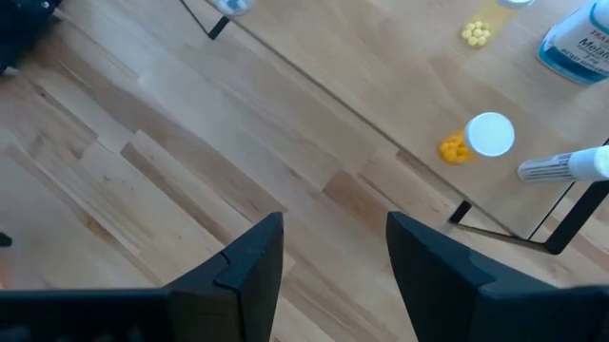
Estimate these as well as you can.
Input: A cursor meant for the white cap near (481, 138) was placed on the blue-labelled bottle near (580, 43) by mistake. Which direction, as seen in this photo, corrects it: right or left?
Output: left
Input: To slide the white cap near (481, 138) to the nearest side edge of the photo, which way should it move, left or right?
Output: right
